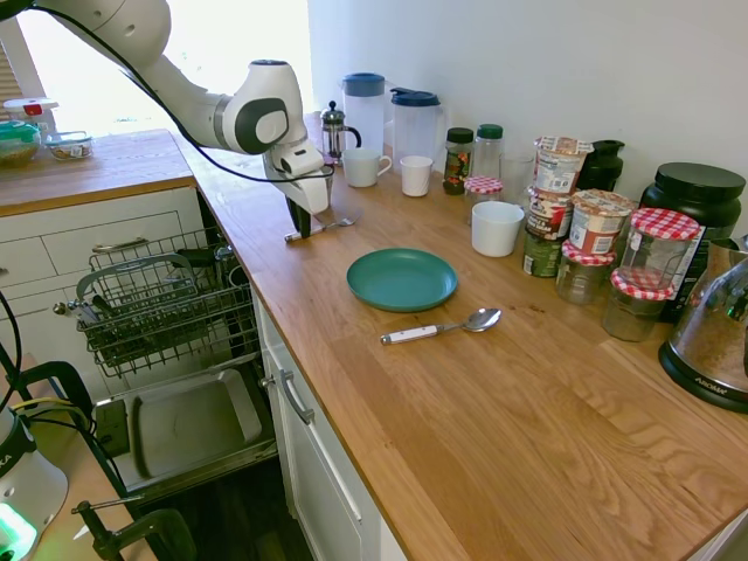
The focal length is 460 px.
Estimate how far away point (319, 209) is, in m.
0.838
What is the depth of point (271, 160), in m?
0.826
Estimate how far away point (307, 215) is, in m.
0.918
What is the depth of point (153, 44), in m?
0.542
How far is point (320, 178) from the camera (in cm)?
81.7
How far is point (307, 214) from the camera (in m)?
0.915
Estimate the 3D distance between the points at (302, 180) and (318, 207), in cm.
5.8
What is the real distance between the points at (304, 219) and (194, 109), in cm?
28.2
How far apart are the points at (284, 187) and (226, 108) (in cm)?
21.8
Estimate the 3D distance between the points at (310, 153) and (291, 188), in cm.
8.7
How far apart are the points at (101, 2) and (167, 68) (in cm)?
20.4
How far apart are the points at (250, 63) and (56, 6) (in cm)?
30.3
